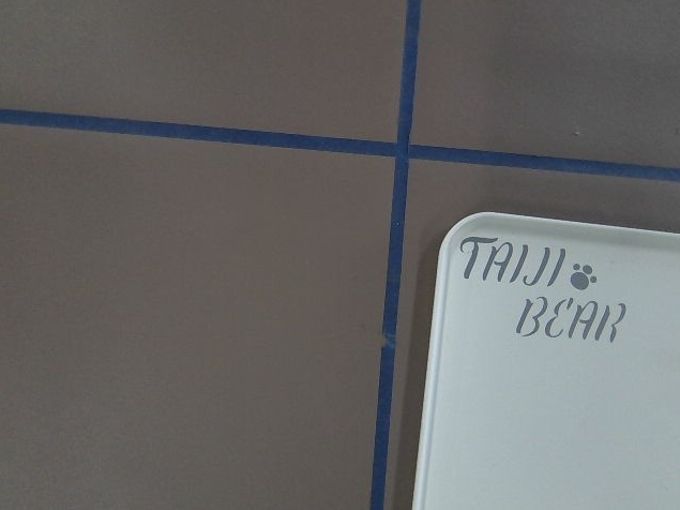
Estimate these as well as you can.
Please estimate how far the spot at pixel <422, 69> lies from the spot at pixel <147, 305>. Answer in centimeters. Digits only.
25.6
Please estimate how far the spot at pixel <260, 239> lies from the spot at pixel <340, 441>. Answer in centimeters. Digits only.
15.5
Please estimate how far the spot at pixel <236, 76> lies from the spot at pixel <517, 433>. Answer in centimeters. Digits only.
32.4
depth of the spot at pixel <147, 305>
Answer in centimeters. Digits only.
34.7
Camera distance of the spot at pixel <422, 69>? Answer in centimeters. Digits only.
35.6
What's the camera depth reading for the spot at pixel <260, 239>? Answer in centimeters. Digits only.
35.1
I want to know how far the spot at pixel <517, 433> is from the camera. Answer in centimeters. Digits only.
36.1
